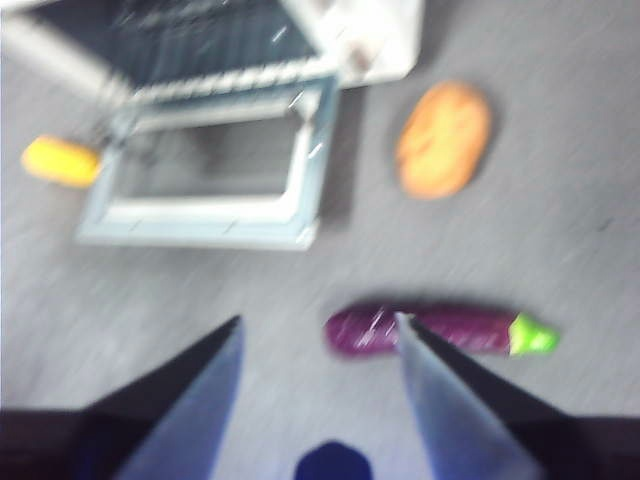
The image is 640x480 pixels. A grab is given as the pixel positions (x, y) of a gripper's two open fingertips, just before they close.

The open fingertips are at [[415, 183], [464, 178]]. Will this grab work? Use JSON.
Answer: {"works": false, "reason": "too_narrow"}

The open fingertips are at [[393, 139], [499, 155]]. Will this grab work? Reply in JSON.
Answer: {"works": true}

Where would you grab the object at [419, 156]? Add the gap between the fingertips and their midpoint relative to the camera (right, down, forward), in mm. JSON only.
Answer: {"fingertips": [[399, 133], [492, 160]], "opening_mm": 83, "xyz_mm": [95, -77, 374]}

